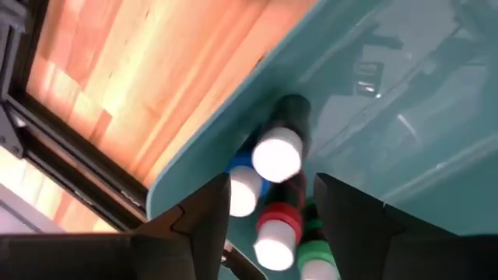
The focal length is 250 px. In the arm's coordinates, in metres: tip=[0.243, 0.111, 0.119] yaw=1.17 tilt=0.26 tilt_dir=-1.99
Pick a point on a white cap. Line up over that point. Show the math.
White cap: at (277, 152)
Going straight down, the gripper lands at: (282, 162)
Gap right in the picture ≈ -0.003 m
Gap up in the picture ≈ 0.005 m
Picture right, in the arm's axes = (cos(yaw), sin(yaw)) = (cos(1.17), sin(1.17)) = (0.390, 0.921)
Picture up, in the arm's axes = (-sin(yaw), cos(yaw)) = (-0.921, 0.390)
Move = gap right × picture right + gap up × picture up = -0.003 × (0.390, 0.921) + 0.005 × (-0.921, 0.390) = (-0.006, -0.001) m
Target = tip + move = (0.243, 0.111) + (-0.006, -0.001) = (0.237, 0.110) m
Length of the move = √((-0.006)² + (-0.001)²) = 0.006 m
Lined up before moving (within 0.02 m)? 0.006 < 0.02, so yes
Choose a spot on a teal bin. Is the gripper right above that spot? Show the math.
Teal bin: at (387, 61)
Going straight down, the gripper lands at: (282, 162)
Gap right in the picture ≈ 0.063 m
Gap up in the picture ≈ 0.048 m
Picture right, in the arm's axes = (cos(yaw), sin(yaw)) = (cos(1.17), sin(1.17)) = (0.390, 0.921)
Picture up, in the arm's axes = (-sin(yaw), cos(yaw)) = (-0.921, 0.390)
Move = gap right × picture right + gap up × picture up = 0.063 × (0.390, 0.921) + 0.048 × (-0.921, 0.390) = (-0.020, 0.077) m
Target = tip + move = (0.243, 0.111) + (-0.020, 0.077) = (0.223, 0.188) m
Length of the move = √((-0.020)² + 0.077²) = 0.080 m
Lined up (within 0.02 m)? 0.080 ≥ 0.02, so no
